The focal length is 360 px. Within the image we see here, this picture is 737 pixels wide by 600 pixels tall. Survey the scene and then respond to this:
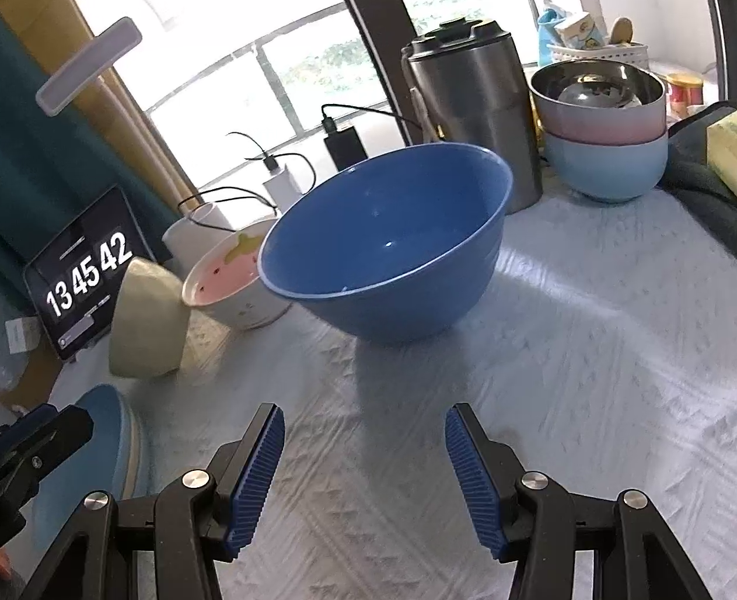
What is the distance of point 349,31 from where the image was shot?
4.743 feet

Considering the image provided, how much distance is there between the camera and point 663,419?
0.127 meters

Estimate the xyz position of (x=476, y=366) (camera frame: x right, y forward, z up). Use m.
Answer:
(0.063, 0.201, -0.038)

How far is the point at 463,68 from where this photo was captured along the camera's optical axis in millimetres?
210

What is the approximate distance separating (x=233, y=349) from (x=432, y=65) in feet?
0.935

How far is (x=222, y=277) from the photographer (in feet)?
1.116

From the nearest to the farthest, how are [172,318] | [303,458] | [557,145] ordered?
[303,458] < [557,145] < [172,318]

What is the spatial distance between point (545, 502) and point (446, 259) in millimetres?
107

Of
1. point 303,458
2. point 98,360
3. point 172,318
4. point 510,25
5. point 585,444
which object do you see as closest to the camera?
point 585,444

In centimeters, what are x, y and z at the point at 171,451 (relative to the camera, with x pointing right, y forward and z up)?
(-15.9, 24.0, -12.0)

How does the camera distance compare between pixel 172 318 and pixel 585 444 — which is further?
pixel 172 318

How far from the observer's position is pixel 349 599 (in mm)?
128

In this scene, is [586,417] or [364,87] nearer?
[586,417]

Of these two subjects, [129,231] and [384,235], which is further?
[129,231]

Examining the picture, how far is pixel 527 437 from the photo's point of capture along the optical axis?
0.158 m

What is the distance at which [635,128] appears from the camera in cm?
17.7

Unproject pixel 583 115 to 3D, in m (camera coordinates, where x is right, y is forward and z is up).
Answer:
(0.148, 0.191, 0.129)

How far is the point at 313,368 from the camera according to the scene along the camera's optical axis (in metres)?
0.251

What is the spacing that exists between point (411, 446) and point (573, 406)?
90 mm

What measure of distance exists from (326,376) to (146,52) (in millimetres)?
1965

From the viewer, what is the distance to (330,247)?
273mm

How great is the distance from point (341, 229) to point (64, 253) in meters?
0.459

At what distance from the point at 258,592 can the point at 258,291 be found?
20.8 cm
